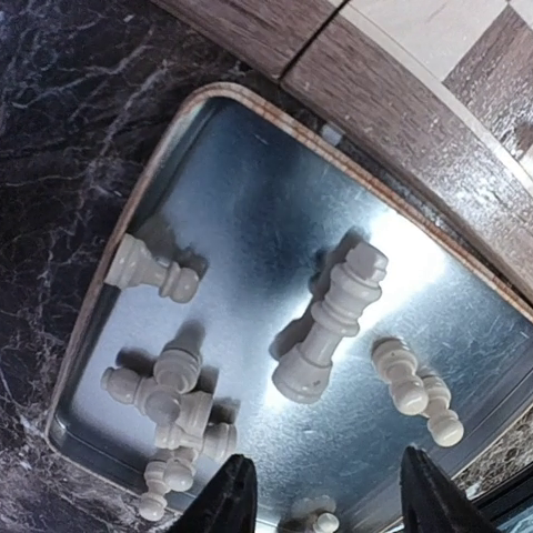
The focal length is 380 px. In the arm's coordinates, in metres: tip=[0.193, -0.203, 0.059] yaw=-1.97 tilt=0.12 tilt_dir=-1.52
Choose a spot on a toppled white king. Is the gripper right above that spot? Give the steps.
Toppled white king: at (330, 322)
Where the gripper would land: (318, 399)
Offset right in the picture: about 0.004 m
Offset up in the picture: about 0.029 m
Picture right, in the arm's axes = (cos(yaw), sin(yaw)) = (cos(-1.97), sin(-1.97)) = (-0.389, -0.921)
Picture up, in the arm's axes = (-sin(yaw), cos(yaw)) = (0.921, -0.389)
Move = offset right * picture right + offset up * picture up = 0.004 * (-0.389, -0.921) + 0.029 * (0.921, -0.389) = (0.025, -0.015) m
Goal = tip + move = (0.193, -0.203) + (0.025, -0.015) = (0.218, -0.218) m
Distance to move = sqrt(0.025^2 + (-0.015)^2) = 0.029 m
Lined up (within 0.02 m)? 0.029 >= 0.02, so no
